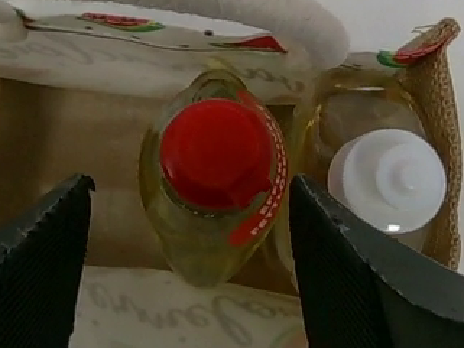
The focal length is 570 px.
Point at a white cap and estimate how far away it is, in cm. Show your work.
Location: (386, 179)
Endpoints: (340, 150), (441, 206)
Span in the image = √((441 - 340)² + (206 - 150)²) = 115 px
Actual span ≈ 3.3 cm
Depth = focal length · actual span / span in the image = 570 · 3.3 / 115 = 16.4 cm
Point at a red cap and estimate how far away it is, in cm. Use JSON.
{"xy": [216, 153], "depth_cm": 13.9}
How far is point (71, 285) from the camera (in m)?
0.126
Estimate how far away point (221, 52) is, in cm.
21.5
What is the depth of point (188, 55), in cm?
22.8
